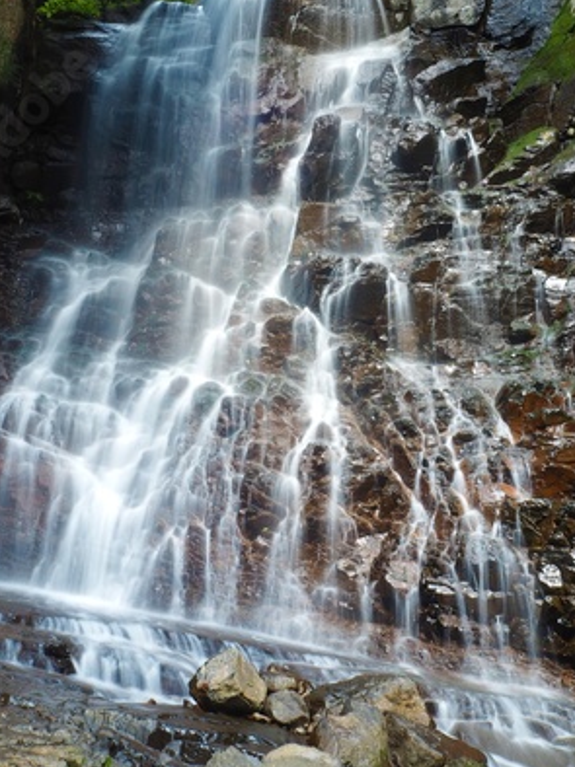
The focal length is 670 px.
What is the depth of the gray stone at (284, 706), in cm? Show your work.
Edges: (265, 708), (308, 708)
Actual span ≈ 30.5 cm
Span in the image = 308 − 265 = 43 px
Depth = focal length × actual span / span in the image = 670 × 30.5 / 43 = 475.2 cm
